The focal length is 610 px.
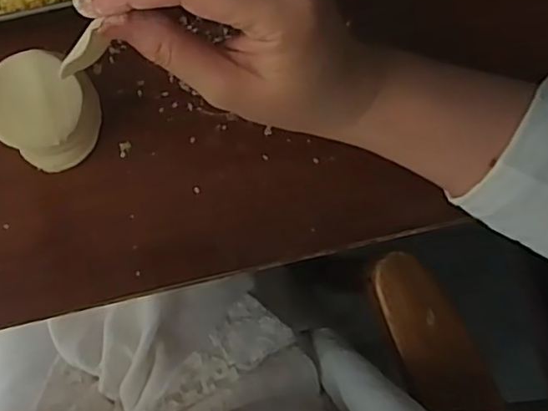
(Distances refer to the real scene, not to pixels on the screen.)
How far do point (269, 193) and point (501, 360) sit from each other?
0.636 meters

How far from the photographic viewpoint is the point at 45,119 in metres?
0.277

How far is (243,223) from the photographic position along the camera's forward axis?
1.087ft

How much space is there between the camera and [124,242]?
1.031 ft

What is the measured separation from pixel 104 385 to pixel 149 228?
0.218 m

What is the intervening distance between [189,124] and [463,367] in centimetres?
29.8

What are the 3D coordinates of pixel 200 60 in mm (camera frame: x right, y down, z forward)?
(-30, -59, 245)

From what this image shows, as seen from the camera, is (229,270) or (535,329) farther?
(535,329)

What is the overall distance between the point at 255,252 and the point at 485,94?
5.28 inches

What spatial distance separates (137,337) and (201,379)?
5.7cm

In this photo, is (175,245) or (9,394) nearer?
(175,245)

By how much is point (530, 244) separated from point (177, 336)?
0.859ft

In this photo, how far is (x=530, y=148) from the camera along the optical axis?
30.5cm

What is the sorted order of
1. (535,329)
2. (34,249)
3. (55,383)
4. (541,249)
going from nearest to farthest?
1. (34,249)
2. (541,249)
3. (55,383)
4. (535,329)

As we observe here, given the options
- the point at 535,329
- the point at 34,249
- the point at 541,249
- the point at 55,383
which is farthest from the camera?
the point at 535,329

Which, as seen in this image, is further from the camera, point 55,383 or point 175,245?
point 55,383

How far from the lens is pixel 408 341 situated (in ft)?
1.673

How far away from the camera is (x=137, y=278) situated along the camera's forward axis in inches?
12.37

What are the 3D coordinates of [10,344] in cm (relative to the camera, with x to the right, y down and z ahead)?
(-23.0, 12.2, 51.7)

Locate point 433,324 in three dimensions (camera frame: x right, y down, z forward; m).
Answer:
(0.111, 0.085, 0.510)

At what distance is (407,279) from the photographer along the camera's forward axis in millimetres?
511

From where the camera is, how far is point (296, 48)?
9.27 inches

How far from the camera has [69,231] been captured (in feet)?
1.011
